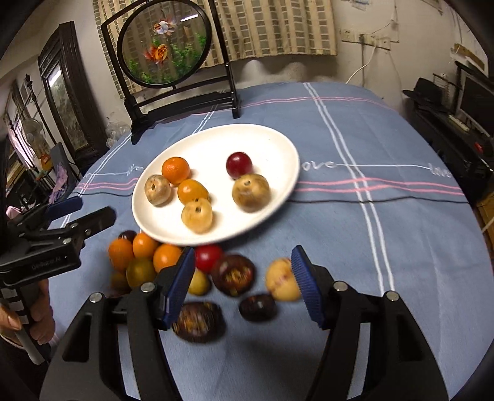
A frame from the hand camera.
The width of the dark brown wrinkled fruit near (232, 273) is 39 mm.
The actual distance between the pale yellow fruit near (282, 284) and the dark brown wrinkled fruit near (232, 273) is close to 47 mm.
